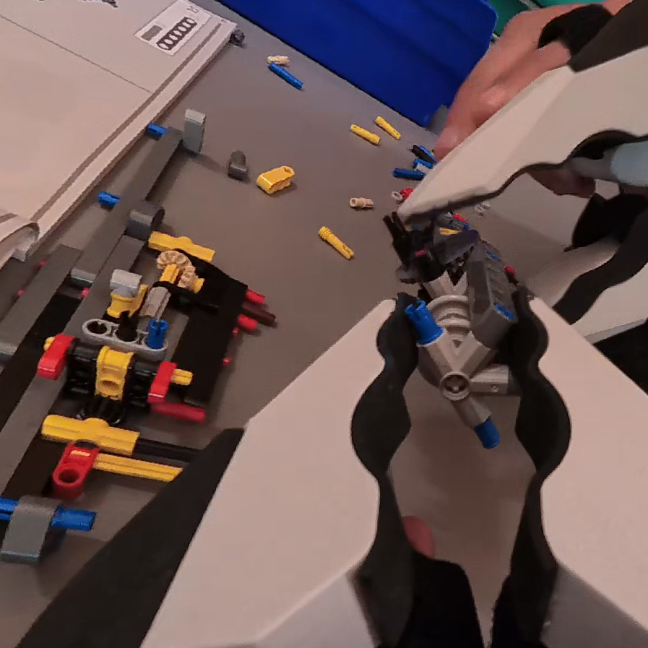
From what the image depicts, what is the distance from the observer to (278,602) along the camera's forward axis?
0.069 m

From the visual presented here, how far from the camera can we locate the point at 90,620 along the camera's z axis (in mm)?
72

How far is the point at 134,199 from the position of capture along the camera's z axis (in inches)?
10.75

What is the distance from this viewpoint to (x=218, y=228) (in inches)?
11.58

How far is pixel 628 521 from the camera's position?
69 mm

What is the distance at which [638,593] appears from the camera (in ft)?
0.195

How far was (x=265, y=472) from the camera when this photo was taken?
89 mm
